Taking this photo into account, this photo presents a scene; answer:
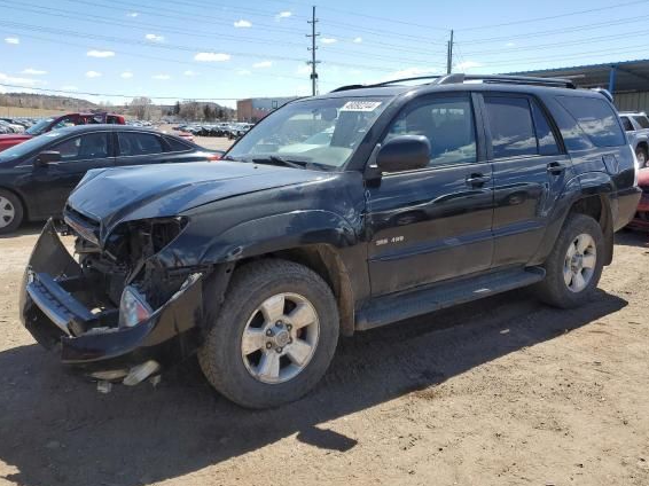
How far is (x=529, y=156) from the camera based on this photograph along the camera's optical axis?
4.80m

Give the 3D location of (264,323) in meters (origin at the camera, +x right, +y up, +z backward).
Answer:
(-0.34, -0.46, -3.37)

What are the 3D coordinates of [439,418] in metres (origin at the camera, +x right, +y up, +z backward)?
(0.66, -1.01, -3.42)

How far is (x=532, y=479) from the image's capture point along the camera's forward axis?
283 centimetres

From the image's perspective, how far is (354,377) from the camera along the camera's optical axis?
13.0 ft

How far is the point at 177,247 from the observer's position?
303 centimetres

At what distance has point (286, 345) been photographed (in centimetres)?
347

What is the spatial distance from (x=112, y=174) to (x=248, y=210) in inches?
50.2

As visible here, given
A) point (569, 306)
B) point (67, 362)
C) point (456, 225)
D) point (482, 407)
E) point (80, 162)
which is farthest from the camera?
point (80, 162)

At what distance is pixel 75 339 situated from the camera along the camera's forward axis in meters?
2.92

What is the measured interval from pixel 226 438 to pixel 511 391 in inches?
71.2

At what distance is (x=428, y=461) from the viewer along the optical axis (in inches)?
118

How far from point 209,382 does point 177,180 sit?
120cm

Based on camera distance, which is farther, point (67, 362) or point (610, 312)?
point (610, 312)

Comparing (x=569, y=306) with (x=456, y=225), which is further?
(x=569, y=306)

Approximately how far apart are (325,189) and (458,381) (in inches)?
61.2

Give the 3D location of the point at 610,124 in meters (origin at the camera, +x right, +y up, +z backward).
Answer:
(2.72, 1.13, -5.71)

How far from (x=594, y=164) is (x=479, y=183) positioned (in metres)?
1.64

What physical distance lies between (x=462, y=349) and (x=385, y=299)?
0.89 metres

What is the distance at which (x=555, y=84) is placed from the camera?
551 cm

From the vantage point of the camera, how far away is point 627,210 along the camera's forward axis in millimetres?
5755

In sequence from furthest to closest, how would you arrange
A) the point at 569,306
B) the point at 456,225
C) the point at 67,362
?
the point at 569,306
the point at 456,225
the point at 67,362

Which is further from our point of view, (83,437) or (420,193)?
(420,193)
